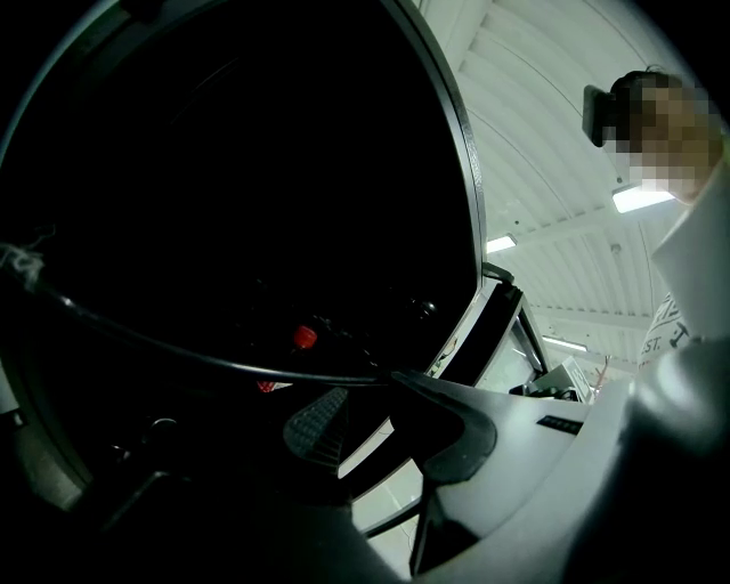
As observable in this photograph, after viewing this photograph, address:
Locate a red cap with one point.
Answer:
[302,337]

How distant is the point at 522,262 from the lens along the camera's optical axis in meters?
2.251

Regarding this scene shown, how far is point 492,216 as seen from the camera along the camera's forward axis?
2019 millimetres

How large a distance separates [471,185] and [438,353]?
206 millimetres

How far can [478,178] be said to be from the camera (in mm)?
108

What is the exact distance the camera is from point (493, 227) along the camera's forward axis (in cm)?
217.7

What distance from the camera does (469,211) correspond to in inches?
4.69

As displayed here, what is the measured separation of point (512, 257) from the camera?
2.339 m

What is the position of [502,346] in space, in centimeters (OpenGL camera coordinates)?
(18.7, -7.7, -19.5)

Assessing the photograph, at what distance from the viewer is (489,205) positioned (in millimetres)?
1903

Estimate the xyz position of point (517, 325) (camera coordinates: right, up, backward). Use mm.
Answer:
(245, -58, -225)

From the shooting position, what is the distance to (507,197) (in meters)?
1.593
